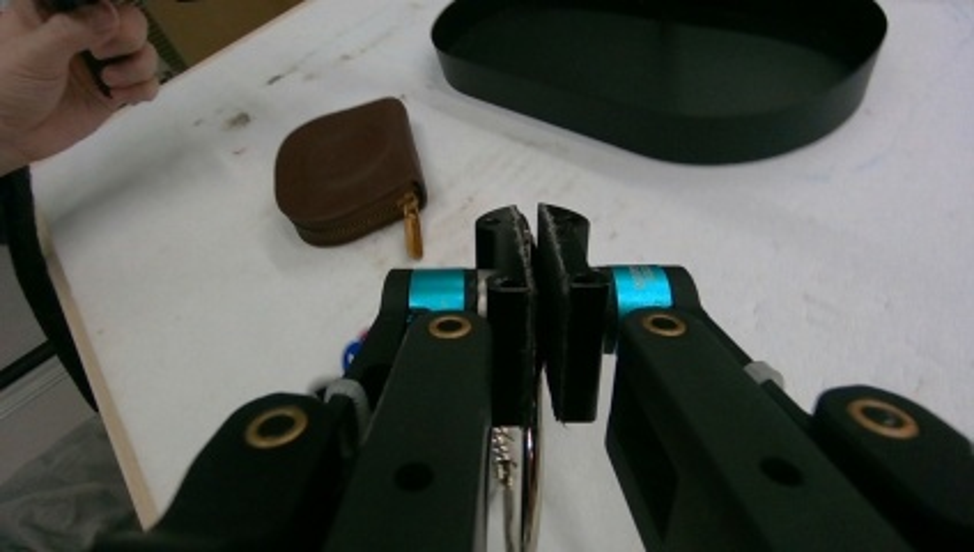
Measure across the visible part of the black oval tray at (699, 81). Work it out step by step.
True size ≈ 24.7 cm
Opposite edges: (449, 81), (867, 81)
Apparent size = 867 − 449 = 418 px
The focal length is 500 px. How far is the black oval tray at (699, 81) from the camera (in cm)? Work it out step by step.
Distance = focal length × true size ÷ apparent size = 500 × 24.7 ÷ 418 = 29.5 cm
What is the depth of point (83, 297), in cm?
32.1
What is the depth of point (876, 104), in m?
0.255
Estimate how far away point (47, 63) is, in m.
0.297
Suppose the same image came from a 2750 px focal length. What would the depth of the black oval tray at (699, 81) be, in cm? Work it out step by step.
Distance = focal length × true size ÷ apparent size = 2750 × 24.7 ÷ 418 = 162.5 cm
